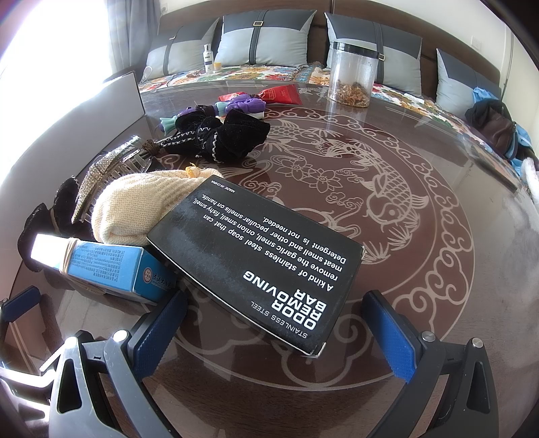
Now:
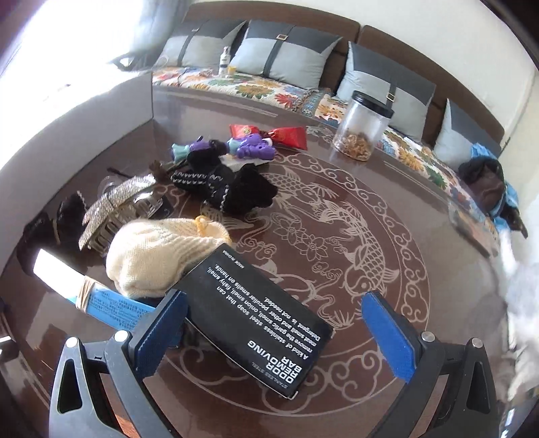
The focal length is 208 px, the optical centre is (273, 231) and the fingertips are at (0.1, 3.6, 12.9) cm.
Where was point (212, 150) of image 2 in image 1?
[200, 113]
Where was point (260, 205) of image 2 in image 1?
[255, 145]
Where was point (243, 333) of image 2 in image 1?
[236, 263]
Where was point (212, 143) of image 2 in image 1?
[200, 108]
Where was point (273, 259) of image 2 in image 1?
[278, 196]
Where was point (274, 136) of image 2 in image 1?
[264, 96]
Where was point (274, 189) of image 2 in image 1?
[266, 126]
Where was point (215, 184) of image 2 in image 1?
[204, 135]
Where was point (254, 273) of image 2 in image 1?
[248, 195]
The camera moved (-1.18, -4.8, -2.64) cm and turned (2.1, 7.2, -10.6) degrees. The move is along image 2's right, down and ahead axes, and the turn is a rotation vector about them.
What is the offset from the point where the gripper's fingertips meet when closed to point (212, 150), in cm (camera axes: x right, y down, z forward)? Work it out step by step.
Same point in image 1: (200, 113)
Lens distortion: too large to triangulate
Depth ~ 20.9 cm
Right of the camera ~ -6.6 cm
Down from the camera ~ -8.9 cm
From the fingertips = (right, down, depth) - fingertips = (-6.6, -8.9, 20.9) - (0.1, 3.6, 12.9) = (-6.7, -12.5, 8.0) cm
Would the fingertips close on that exact spot? no
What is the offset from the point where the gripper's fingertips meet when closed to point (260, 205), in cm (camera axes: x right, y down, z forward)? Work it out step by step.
Same point in image 1: (255, 145)
Lens distortion: too large to triangulate
Depth ~ 19.2 cm
Right of the camera = (x - centre x) * depth / focal length = (260 - 273) * 19.2 / 208 = -1.2 cm
Down from the camera = (y - centre y) * depth / focal length = (205 - 231) * 19.2 / 208 = -2.4 cm
From the fingertips = (right, down, depth) - fingertips = (-1.2, -2.4, 19.2) - (0.1, 3.6, 12.9) = (-1.3, -6.0, 6.3) cm
Would the fingertips close on that exact spot? no
